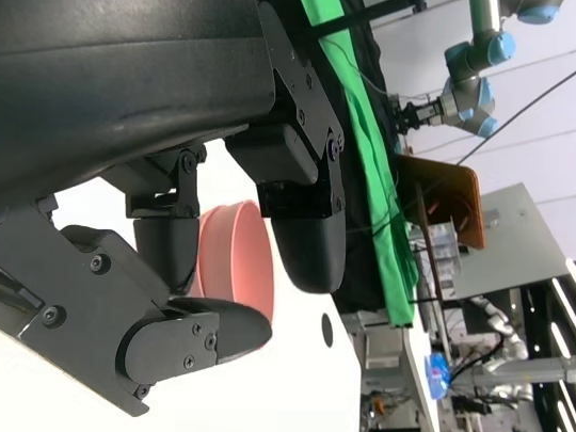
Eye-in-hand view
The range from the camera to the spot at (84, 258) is 7.9 cm.
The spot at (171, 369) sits 9.7 cm from the camera.
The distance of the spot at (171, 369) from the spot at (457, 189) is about 121.2 cm.
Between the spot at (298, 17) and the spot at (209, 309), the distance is 83.2 cm.
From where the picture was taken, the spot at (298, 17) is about 83.1 cm away.
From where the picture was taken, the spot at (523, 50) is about 205.0 cm away.
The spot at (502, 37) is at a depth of 133.0 cm.
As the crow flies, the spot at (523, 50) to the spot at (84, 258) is 243.4 cm.
